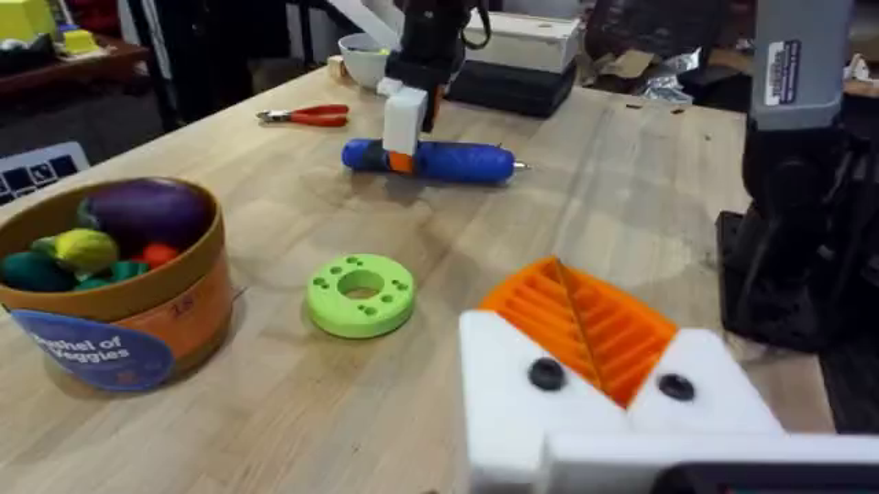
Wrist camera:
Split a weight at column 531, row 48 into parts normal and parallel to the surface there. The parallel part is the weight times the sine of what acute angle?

88 degrees

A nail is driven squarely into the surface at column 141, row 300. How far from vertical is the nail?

87 degrees

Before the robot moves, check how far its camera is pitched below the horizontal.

35 degrees

